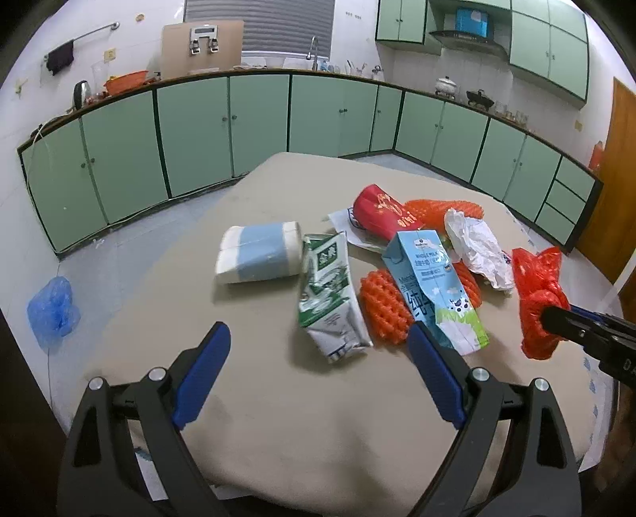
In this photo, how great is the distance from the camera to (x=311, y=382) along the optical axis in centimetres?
16.3

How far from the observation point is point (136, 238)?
3.453 ft

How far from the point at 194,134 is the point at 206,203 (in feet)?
1.407

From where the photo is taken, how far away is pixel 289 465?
0.116 meters

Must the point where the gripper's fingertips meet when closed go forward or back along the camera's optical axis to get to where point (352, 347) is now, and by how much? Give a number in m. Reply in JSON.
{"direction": "forward", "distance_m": 0.032}

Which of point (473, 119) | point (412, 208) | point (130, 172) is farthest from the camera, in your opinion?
point (473, 119)

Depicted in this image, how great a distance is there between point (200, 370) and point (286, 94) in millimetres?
1715

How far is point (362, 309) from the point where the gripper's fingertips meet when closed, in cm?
8.8

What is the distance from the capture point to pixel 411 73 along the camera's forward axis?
7.135 ft

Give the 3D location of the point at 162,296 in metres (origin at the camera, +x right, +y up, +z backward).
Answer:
(-0.160, -0.036, -0.209)

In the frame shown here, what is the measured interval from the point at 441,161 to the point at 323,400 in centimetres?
248.2

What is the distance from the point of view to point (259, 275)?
21.0 cm

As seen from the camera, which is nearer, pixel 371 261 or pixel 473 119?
pixel 371 261

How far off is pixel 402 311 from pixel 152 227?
1.393 meters

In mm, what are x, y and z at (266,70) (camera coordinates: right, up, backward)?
(-334, 1176, -1152)

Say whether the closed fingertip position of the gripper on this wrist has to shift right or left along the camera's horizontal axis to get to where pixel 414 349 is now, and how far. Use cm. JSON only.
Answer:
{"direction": "right", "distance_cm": 4.5}

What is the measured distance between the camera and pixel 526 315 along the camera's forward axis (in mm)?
137

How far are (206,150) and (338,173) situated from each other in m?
1.180

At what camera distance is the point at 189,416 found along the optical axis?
0.062m

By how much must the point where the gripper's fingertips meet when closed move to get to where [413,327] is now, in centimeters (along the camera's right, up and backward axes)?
(4.5, 0.3, 2.4)

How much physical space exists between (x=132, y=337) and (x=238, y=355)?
112 mm

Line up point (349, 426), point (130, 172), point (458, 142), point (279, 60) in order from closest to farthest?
point (349, 426) → point (130, 172) → point (279, 60) → point (458, 142)

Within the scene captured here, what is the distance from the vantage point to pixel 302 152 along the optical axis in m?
1.722

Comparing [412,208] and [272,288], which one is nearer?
[272,288]

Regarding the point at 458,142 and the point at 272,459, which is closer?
the point at 272,459

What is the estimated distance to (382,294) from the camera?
19.3cm

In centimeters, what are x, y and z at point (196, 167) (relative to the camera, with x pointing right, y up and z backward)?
(-74.8, 56.7, -127.1)
